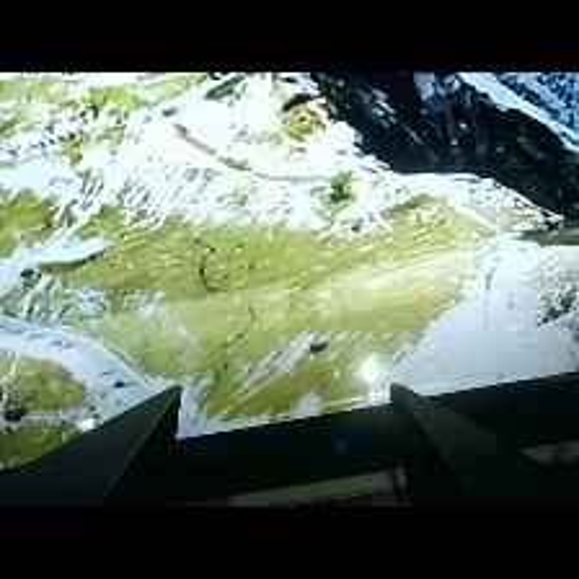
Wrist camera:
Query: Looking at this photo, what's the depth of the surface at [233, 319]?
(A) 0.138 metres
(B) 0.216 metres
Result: B
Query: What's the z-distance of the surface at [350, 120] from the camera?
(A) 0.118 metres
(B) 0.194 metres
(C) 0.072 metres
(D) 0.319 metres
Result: B
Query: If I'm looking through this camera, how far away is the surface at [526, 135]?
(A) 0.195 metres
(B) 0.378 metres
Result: A
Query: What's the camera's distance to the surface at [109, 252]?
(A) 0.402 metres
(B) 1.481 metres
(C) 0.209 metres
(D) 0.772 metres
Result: C
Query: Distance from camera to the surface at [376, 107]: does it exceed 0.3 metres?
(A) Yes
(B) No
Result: B
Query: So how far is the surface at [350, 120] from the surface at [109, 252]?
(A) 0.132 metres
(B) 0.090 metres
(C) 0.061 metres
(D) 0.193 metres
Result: B
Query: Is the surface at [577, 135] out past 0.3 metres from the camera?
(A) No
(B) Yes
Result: A
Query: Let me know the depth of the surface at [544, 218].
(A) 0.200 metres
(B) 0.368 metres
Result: A
